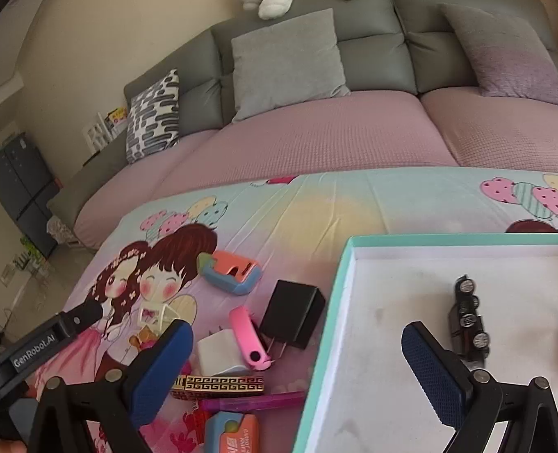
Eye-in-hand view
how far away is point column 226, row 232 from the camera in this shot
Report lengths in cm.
35.0 centimeters

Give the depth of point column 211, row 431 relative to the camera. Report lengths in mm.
135 millimeters

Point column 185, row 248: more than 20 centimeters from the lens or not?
yes

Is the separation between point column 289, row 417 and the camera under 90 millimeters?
no

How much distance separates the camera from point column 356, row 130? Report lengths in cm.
48.3 centimeters

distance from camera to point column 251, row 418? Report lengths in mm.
149 millimeters

